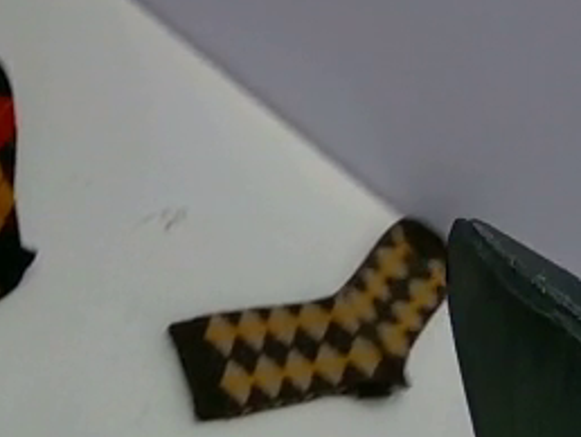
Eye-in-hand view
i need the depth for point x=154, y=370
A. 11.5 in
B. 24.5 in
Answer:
B
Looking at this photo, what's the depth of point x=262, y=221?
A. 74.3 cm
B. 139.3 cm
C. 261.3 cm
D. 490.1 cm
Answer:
A
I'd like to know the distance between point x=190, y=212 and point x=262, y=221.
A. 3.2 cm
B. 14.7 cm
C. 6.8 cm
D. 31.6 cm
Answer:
C
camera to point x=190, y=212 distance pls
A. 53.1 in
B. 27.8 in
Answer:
B
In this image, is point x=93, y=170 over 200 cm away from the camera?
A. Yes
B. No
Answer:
B
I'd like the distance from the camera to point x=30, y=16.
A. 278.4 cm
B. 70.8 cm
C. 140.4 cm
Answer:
B
